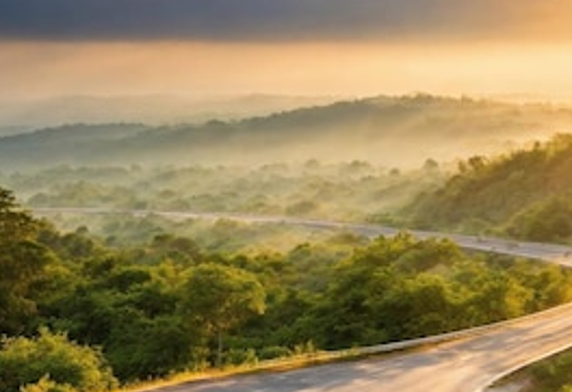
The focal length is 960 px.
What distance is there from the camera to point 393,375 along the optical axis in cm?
3592

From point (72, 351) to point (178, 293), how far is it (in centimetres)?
1690

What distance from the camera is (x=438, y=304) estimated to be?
52.0 metres

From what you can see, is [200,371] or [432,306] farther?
[432,306]

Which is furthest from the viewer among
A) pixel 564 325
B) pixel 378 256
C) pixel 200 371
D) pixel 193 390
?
pixel 378 256

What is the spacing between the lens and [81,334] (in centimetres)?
4858

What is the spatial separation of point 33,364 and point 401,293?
24.5m

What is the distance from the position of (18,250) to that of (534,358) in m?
26.1

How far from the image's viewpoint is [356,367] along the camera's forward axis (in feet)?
128

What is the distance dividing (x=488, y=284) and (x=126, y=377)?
837 inches

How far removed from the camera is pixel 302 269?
74.4 meters

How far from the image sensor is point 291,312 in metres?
54.6

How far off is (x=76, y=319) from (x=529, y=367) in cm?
2327

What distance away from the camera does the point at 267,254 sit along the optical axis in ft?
249

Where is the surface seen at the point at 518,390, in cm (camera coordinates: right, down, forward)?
(791, 662, 3215)

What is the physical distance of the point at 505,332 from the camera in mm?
47137

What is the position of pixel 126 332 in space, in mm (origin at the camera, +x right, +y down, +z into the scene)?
(-7416, 6433, 47192)

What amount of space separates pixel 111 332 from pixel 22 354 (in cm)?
1568

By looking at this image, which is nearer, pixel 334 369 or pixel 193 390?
pixel 193 390

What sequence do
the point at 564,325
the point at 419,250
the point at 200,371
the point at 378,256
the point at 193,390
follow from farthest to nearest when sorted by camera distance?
the point at 419,250 → the point at 378,256 → the point at 564,325 → the point at 200,371 → the point at 193,390

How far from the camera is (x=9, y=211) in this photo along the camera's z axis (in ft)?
167

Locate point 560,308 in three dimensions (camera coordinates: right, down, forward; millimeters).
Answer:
(15216, 6292, 52123)

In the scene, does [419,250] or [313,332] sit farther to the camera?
[419,250]
